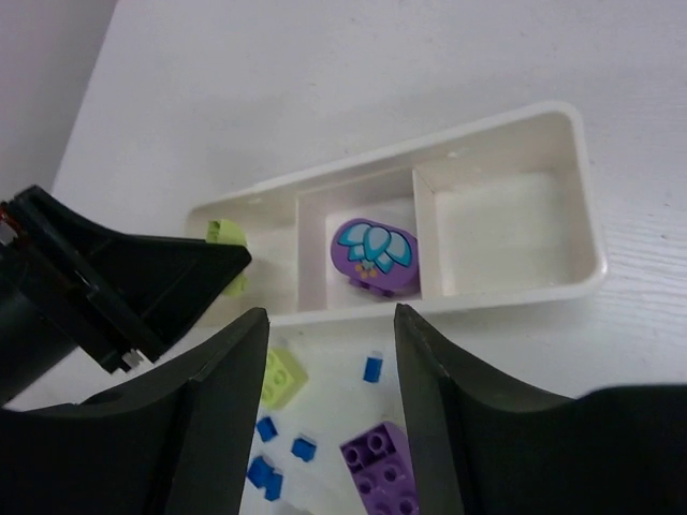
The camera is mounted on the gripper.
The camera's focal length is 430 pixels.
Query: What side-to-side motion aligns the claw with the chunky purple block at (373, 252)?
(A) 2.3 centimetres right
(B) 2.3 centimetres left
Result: A
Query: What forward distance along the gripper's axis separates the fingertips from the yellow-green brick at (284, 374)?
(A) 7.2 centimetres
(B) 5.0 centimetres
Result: B
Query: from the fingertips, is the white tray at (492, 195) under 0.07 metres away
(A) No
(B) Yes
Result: A
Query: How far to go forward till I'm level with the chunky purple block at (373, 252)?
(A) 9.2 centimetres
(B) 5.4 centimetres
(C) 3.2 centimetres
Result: A
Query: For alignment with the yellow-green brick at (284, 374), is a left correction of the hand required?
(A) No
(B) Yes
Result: B
